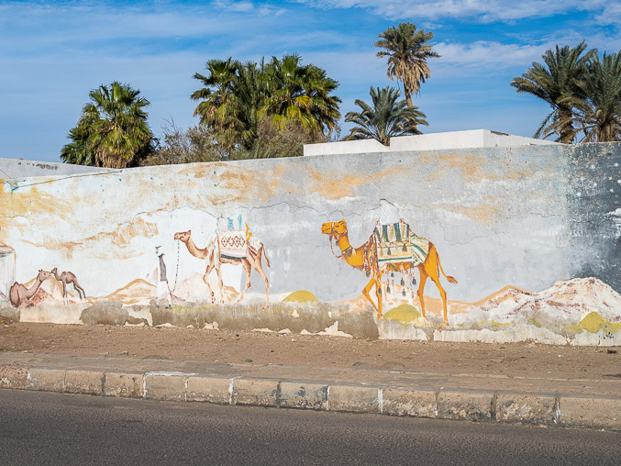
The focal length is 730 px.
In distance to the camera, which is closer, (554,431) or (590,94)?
(554,431)

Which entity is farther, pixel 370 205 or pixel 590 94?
pixel 590 94

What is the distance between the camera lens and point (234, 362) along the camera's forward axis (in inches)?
308

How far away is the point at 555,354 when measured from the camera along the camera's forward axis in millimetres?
7865

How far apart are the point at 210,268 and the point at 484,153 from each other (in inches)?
149

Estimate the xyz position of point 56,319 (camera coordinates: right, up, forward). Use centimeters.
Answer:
(-375, -128, 1053)

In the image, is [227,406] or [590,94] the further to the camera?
[590,94]

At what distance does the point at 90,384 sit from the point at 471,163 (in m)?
4.88

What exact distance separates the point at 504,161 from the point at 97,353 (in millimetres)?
5247

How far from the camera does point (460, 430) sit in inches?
222

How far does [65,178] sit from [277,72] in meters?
19.9

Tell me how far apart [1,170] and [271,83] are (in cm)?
1163

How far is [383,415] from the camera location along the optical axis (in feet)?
20.5

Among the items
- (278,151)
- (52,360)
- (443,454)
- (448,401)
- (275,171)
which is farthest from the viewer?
(278,151)

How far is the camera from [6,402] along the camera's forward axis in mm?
6679

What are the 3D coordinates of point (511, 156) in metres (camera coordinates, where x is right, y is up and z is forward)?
(2.28, 0.87, 8.41)

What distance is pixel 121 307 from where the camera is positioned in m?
10.1

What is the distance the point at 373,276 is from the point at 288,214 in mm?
1363

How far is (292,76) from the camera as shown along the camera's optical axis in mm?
29413

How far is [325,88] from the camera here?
29.9 meters

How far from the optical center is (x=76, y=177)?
10.4m

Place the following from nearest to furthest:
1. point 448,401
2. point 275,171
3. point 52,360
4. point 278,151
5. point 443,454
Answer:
point 443,454, point 448,401, point 52,360, point 275,171, point 278,151

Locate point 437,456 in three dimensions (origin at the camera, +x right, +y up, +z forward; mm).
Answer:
(833, -1476, 4858)
